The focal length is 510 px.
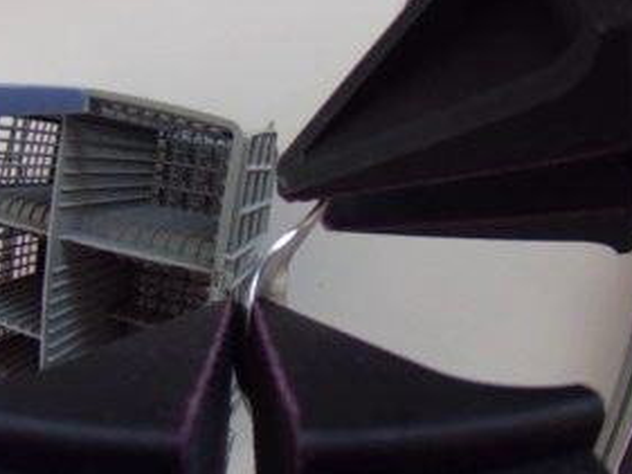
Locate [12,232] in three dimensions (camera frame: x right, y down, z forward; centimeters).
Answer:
(-17.5, 0.1, 25.9)

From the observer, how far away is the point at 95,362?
0.061 metres

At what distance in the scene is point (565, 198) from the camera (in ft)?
0.345

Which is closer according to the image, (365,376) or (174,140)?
(365,376)

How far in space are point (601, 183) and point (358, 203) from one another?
60mm

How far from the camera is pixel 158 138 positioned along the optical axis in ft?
0.937

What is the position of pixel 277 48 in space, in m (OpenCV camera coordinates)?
(-0.021, -0.113, 0.290)

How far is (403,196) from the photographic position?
124 mm

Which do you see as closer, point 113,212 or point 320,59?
point 113,212

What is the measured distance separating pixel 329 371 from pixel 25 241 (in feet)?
0.925

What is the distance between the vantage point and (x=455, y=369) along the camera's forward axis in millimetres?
310

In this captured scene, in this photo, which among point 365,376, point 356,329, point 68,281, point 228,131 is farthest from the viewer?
point 356,329

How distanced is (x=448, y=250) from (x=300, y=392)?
0.262 meters

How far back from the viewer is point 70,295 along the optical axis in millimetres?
215

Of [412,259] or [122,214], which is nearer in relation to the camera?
[122,214]

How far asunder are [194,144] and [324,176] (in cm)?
20.4

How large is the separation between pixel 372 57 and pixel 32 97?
0.373ft

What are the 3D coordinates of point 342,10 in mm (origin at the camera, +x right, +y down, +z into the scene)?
(19, -135, 284)

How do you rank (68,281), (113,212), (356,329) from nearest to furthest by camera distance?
(68,281)
(113,212)
(356,329)

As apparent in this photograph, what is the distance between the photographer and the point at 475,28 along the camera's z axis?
0.309 ft

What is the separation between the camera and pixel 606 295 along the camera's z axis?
299mm

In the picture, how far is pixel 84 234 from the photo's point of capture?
8.05 inches

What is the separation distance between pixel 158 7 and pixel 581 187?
279 millimetres
